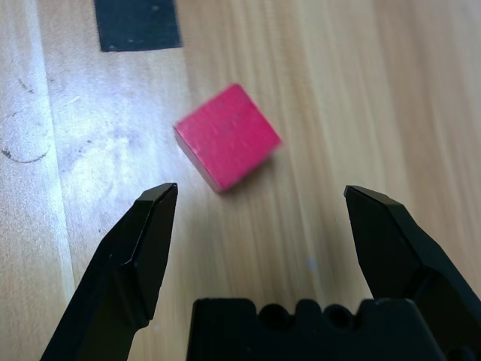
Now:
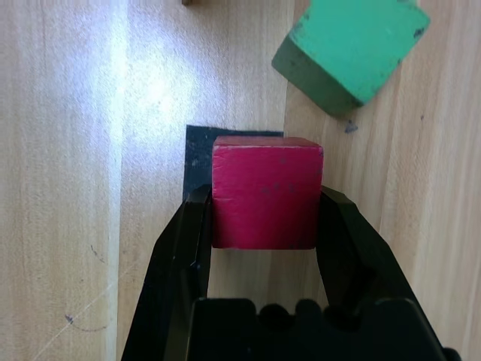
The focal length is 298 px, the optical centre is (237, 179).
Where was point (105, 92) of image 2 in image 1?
out of view
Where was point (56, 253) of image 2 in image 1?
out of view
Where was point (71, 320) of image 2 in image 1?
[8, 153]
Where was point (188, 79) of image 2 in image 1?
out of view
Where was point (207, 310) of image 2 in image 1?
on the gripper
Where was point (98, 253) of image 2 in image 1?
[27, 85]
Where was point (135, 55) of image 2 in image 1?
out of view
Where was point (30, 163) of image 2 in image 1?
out of view
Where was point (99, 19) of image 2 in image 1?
out of view
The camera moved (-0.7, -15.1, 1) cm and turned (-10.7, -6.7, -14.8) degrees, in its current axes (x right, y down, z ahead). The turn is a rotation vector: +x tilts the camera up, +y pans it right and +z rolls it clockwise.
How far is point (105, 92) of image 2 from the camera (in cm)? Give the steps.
In image 1: out of view, so can't triangulate
Depth by eye ≈ 14.7 cm
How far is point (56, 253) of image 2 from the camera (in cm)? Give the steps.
In image 1: out of view, so can't triangulate
Depth by eye ≈ 15.5 cm
